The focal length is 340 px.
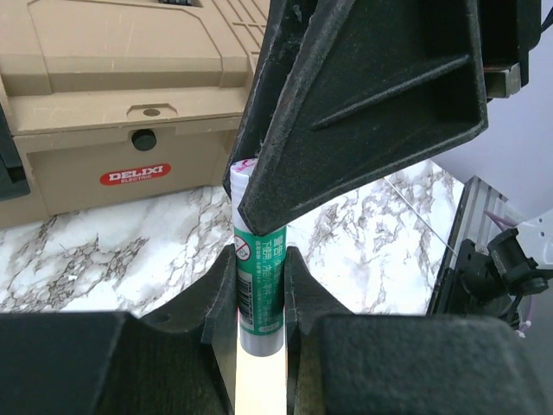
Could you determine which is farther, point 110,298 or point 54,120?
point 110,298

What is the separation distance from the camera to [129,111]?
0.945 ft

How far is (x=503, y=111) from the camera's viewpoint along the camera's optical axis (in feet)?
2.18

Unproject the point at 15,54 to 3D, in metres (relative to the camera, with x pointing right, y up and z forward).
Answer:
(-0.185, 0.110, 0.235)

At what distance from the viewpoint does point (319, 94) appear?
3.81 inches

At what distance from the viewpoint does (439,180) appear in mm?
730

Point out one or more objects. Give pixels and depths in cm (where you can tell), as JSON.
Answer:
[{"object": "glue stick", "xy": [259, 294]}, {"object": "round black knob", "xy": [144, 138], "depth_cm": 33.2}, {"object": "red DELIXI label", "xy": [135, 175], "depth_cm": 38.9}]

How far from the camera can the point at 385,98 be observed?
0.334 ft

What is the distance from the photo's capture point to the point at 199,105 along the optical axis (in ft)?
1.05

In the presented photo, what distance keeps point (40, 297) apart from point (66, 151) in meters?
0.16

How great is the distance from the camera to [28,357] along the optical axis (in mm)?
31

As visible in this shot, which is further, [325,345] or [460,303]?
[460,303]

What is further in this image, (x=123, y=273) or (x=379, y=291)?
(x=379, y=291)

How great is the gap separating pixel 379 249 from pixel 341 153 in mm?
480

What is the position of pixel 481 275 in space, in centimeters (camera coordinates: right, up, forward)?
(32.3, -10.2, 53.6)

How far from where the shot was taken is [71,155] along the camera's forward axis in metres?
0.31

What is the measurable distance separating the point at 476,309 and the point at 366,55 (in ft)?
1.89

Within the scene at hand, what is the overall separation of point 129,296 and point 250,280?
32.9 cm
